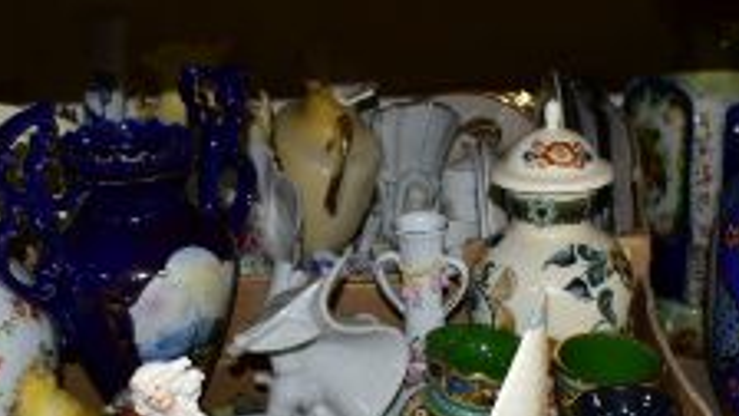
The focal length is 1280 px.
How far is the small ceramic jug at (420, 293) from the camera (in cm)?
92.1
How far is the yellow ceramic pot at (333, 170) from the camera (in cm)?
101.0
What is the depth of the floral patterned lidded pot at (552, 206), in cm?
89.2
